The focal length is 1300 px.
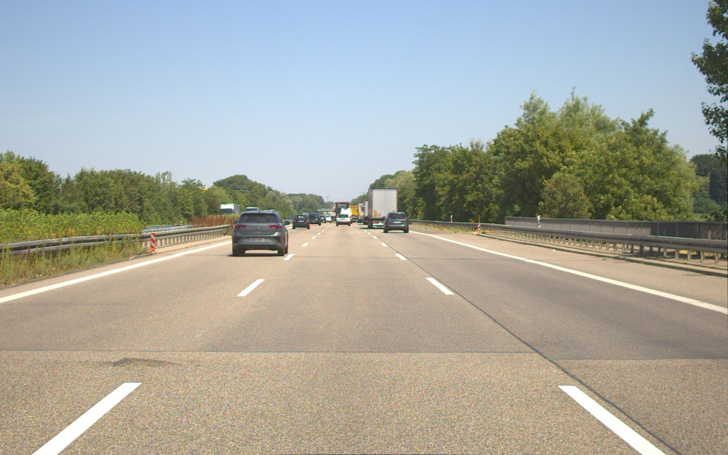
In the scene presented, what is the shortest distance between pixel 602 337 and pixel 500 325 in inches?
72.2

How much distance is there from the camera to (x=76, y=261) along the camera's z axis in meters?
32.8

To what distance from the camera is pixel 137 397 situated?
34.9ft

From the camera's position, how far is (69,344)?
14852 millimetres

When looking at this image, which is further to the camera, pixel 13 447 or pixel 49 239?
pixel 49 239

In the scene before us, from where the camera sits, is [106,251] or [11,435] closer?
[11,435]

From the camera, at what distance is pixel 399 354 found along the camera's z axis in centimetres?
1414

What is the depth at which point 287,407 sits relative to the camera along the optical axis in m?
10.1

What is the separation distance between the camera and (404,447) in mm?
8472

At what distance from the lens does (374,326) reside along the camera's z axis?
17.4 m

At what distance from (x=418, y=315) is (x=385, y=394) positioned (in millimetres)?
8282

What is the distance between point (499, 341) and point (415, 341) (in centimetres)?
101

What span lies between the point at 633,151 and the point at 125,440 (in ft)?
230

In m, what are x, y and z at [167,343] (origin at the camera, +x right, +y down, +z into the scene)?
(-2.25, 1.39, 15.09)

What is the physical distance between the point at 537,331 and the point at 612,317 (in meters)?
2.37

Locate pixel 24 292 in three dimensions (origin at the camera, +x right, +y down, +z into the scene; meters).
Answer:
(-6.25, 1.29, 24.11)

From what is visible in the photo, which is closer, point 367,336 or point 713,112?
point 367,336

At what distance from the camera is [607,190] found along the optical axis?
7827 centimetres

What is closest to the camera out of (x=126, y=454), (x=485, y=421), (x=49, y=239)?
(x=126, y=454)

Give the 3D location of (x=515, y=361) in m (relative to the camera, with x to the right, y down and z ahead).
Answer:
(1.59, 1.42, 13.41)

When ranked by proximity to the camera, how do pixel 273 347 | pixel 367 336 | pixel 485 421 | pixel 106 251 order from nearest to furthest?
1. pixel 485 421
2. pixel 273 347
3. pixel 367 336
4. pixel 106 251

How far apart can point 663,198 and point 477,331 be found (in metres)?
60.3

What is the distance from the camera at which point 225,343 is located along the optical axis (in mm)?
15106
